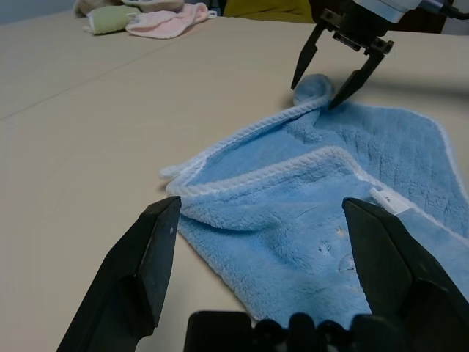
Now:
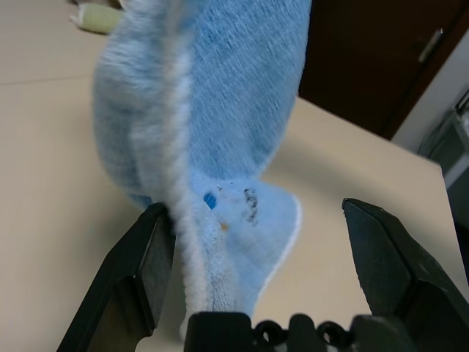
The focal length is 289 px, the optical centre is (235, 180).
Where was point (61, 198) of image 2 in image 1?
[128, 158]
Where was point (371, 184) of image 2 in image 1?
[416, 78]
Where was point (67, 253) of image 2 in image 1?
[144, 193]
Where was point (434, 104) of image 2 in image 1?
out of view
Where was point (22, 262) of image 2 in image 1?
[114, 205]
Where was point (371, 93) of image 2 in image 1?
out of view
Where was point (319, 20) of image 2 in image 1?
out of view
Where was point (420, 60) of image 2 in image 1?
out of view
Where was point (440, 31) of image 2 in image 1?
out of view
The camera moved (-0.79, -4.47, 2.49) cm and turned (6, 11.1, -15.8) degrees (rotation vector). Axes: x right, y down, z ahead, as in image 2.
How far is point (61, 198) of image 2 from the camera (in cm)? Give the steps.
Same point in image 1: (128, 158)
Lens distortion: small
Without the rotation = (128, 158) rotated by (-6, -11.1, 15.8) degrees = (68, 148)
Shift in y = 148 - 198 = -50 px
Pixels from centre = 148 - 180 = -32 px
Depth = (focal length * move down - pixels from centre * move ahead) / shift = (289 * (-4.47) - (-32) * 2.49) / (-50) = (-1291.83 - (-79.68)) / (-50) = -1212.15 / (-50) = 24.2 cm
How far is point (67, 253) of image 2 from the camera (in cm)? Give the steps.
Same point in image 1: (144, 193)
Lens distortion: small
Without the rotation = (144, 193) rotated by (-6, -11.1, 15.8) degrees = (73, 190)
Shift in y = 190 - 253 = -63 px
Pixels from centre = 190 - 180 = 10 px
Depth = (focal length * move down - pixels from centre * move ahead) / shift = (289 * (-4.47) - 10 * 2.49) / (-63) = (-1291.83 - 24.9) / (-63) = -1316.73 / (-63) = 20.9 cm
